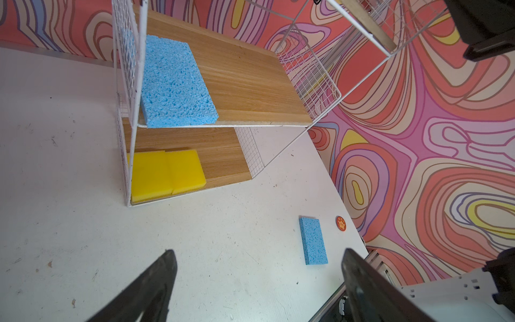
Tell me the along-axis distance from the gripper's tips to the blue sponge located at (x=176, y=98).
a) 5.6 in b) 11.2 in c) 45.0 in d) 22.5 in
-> a
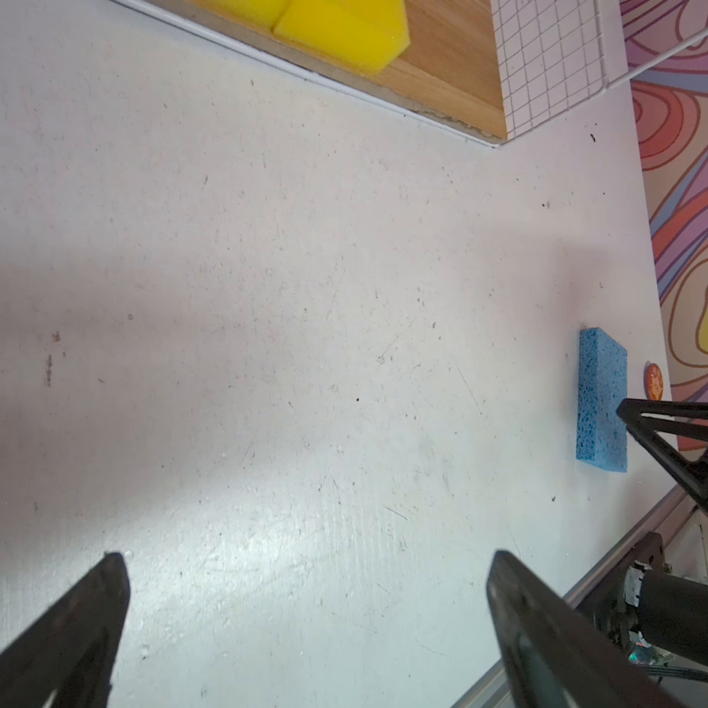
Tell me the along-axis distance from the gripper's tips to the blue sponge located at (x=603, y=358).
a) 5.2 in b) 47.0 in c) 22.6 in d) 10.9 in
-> d
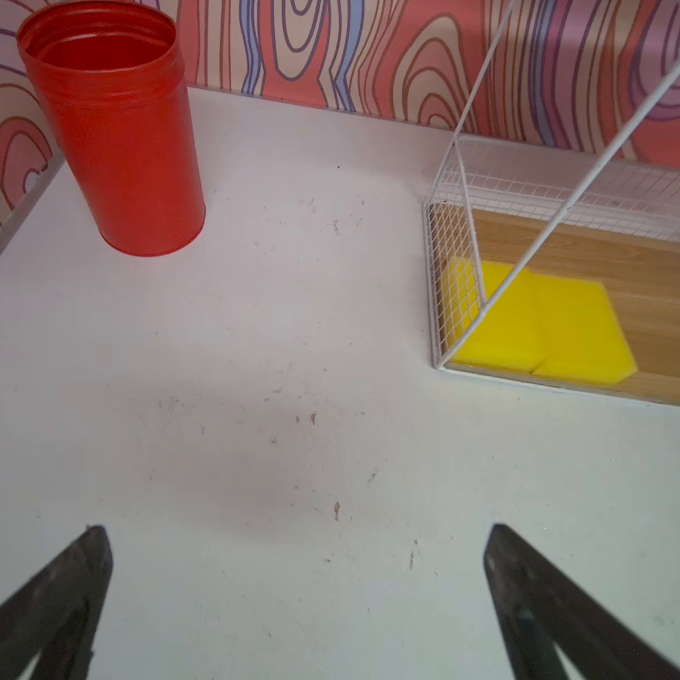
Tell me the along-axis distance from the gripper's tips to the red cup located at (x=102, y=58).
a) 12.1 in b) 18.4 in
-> a
